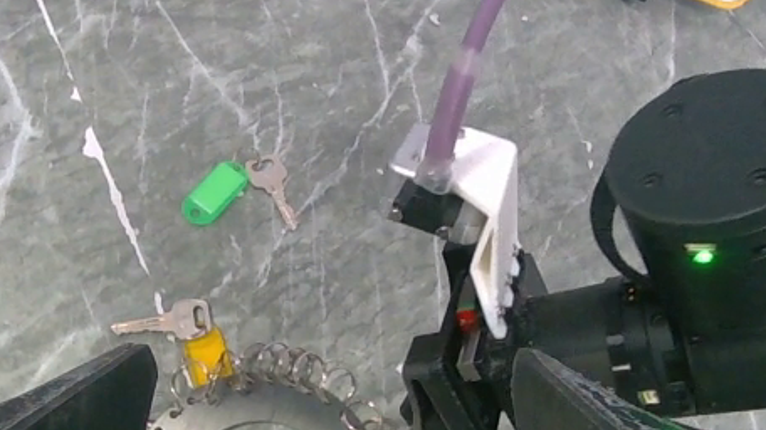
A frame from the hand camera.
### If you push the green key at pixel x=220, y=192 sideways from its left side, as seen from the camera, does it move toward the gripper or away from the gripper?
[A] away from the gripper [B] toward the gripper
[B] toward the gripper

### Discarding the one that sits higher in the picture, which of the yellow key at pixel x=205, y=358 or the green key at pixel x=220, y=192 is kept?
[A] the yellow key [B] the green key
[A] the yellow key

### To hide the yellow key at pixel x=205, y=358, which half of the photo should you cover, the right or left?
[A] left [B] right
[A] left

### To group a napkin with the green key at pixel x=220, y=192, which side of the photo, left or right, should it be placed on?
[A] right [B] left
[B] left

